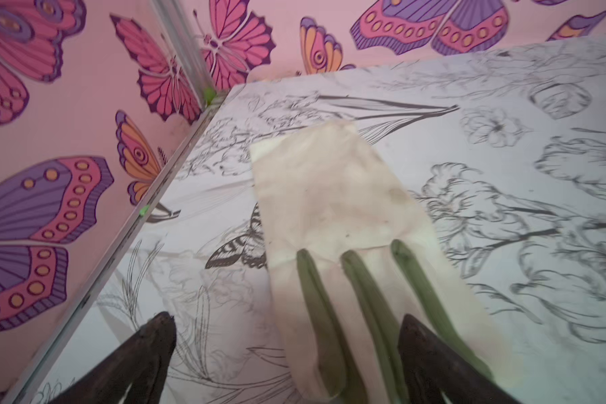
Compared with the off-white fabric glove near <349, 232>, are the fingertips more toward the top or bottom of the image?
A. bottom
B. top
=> A.
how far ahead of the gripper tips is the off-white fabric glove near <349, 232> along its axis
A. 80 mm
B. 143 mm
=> A.
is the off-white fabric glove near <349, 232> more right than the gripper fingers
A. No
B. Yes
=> B.
